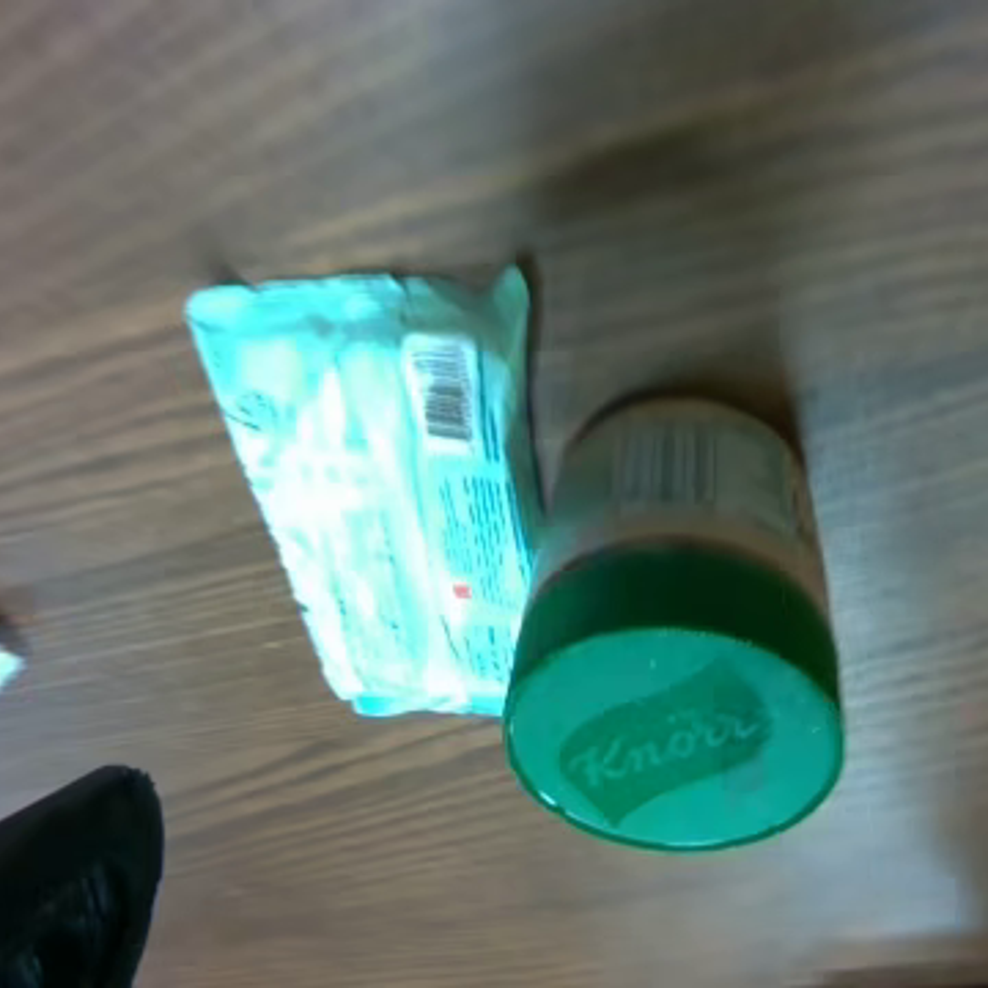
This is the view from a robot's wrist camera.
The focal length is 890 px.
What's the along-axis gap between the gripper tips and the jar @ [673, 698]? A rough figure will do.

2 inches or so.

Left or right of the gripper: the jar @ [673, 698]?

For the jar @ [673, 698], it's right.

